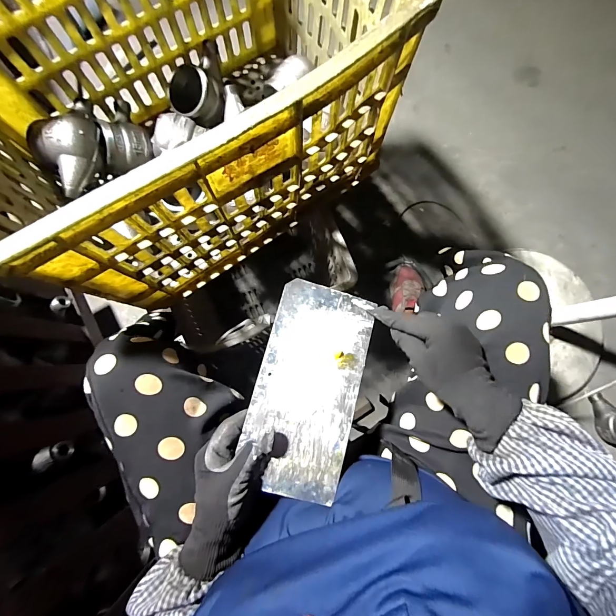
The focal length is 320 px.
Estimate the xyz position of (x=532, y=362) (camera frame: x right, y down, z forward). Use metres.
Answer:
(0.262, 0.064, 0.376)

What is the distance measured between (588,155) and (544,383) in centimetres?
94.3

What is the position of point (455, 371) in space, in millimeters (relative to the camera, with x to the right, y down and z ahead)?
(147, 64, 323)

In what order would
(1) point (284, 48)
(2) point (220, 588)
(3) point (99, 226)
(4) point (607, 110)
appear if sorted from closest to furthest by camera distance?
1. (2) point (220, 588)
2. (3) point (99, 226)
3. (1) point (284, 48)
4. (4) point (607, 110)

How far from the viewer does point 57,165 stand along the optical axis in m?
0.479

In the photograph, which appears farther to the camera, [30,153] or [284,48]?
[284,48]

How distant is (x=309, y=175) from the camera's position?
0.435 metres

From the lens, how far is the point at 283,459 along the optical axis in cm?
35.5

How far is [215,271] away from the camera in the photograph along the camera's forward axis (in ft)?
1.833

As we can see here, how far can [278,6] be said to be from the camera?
21.99 inches

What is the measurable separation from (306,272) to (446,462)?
0.559 metres

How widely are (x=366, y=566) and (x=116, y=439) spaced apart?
290 millimetres

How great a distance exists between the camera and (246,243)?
54.9cm

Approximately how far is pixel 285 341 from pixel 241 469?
0.140m

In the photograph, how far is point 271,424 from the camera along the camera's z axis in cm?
35.9

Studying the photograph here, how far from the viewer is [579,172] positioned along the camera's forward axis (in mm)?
944

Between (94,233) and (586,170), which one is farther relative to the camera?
(586,170)

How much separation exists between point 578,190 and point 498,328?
865 millimetres

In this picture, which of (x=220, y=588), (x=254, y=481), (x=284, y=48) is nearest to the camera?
(x=220, y=588)

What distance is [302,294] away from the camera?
39.3 centimetres

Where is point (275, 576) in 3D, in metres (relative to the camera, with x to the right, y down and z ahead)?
(-0.024, 0.197, 0.236)

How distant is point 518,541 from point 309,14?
27.95 inches
